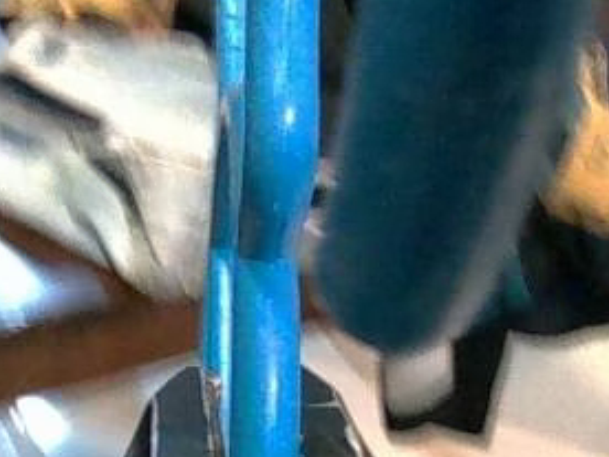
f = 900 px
For this image, is the camera closer to the spot at (43, 219) or not, when compared with the spot at (310, 73)?

no

Determine whether the spot at (312, 402) is positioned at a distance of less than 12 cm from the camera.

yes

How far is the spot at (104, 312) from me, looking through this camera (cm)?

35.5

Please give distance of the spot at (43, 219) from the spot at (104, 312). In cm, please.

5.4

Check if the spot at (561, 243) is closer to camera than the spot at (45, 113).

no

